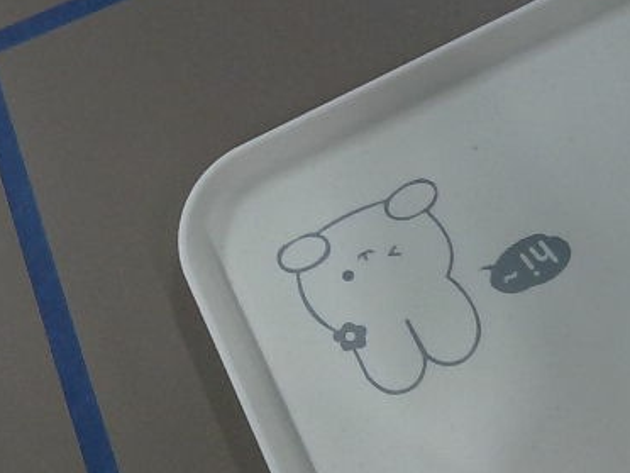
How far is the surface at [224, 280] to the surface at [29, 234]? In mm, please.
76 millimetres.

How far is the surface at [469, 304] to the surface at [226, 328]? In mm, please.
81 millimetres.

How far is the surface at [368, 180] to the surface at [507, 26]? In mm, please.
74 millimetres.

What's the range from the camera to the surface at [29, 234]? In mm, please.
286 millimetres.

